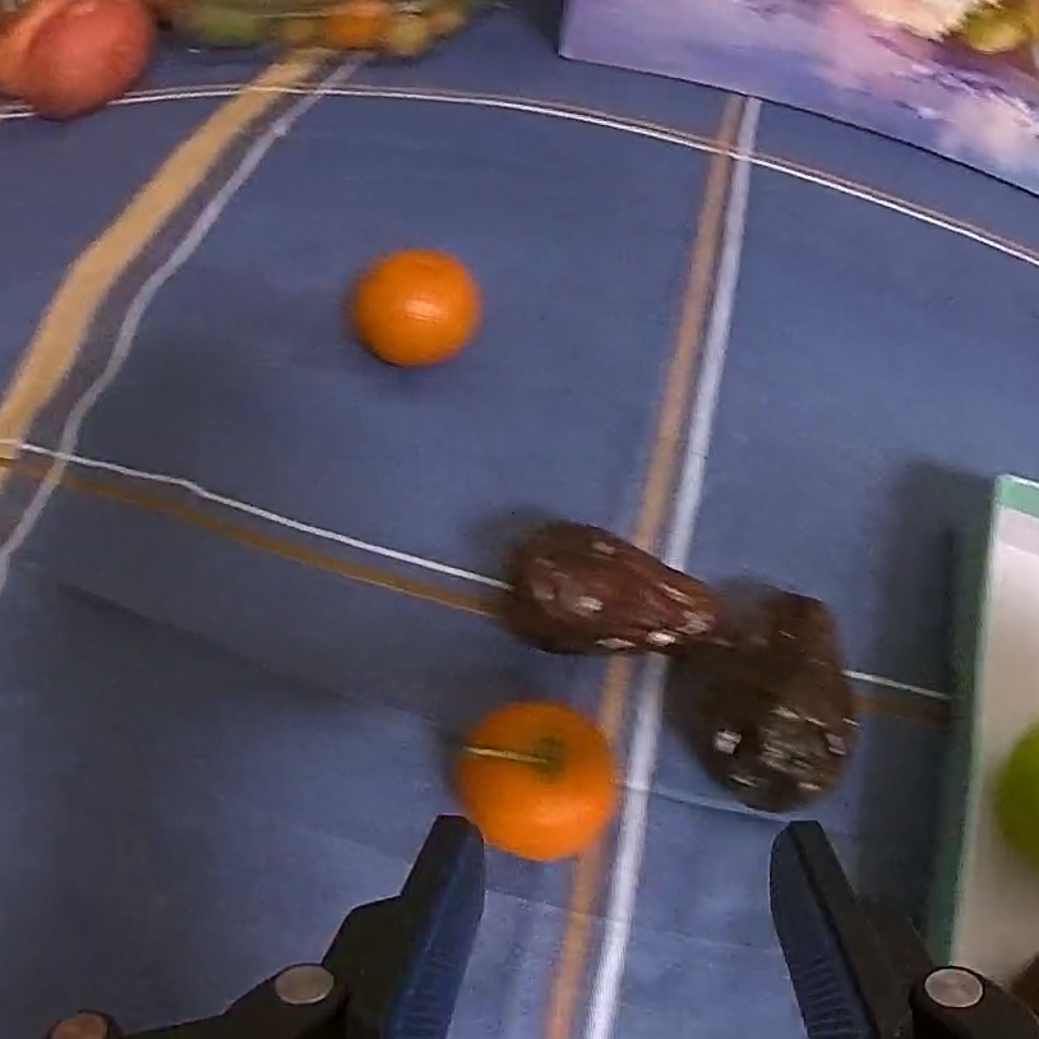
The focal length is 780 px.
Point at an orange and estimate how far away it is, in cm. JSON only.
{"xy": [536, 776], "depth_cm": 16.1}
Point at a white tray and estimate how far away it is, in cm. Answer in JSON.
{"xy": [969, 728], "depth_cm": 18.3}
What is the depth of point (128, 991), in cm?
15.1
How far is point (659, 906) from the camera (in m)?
0.18
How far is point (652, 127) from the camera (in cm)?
29.4
